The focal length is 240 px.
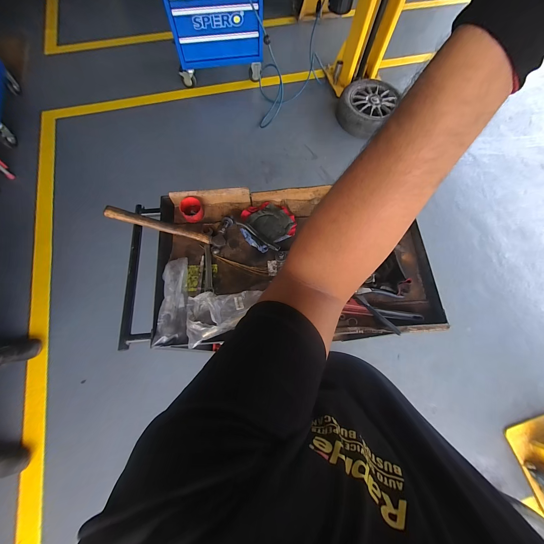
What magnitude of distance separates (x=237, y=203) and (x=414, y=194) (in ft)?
2.220

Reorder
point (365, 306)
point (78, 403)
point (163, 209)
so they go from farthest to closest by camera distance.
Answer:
1. point (78, 403)
2. point (163, 209)
3. point (365, 306)

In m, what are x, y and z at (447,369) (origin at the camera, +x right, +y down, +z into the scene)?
(1.102, 0.609, 1.497)

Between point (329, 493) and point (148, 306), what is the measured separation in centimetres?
72.1

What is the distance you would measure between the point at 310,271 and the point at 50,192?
8.822ft

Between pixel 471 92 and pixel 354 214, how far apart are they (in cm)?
10.4

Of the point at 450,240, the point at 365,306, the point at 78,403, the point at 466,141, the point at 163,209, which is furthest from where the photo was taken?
the point at 450,240

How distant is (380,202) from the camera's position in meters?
0.200

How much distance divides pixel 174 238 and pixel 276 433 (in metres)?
0.699

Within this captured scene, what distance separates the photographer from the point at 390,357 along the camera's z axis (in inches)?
58.86

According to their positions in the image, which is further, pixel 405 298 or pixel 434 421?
pixel 434 421

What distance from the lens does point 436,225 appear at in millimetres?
1740

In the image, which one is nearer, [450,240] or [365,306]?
[365,306]

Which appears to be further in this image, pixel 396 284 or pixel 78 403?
pixel 78 403

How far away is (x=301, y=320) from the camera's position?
221 millimetres

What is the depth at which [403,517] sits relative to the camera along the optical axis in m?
0.167

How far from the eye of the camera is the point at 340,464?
0.174m

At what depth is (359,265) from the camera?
23.3 cm

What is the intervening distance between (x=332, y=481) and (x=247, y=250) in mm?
641

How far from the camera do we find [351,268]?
0.236 m

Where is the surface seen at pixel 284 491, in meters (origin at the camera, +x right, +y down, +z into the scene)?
(0.008, 0.132, 0.143)

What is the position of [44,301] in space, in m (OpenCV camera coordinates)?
(-1.568, 0.207, 1.649)

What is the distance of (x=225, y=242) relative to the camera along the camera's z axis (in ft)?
2.448
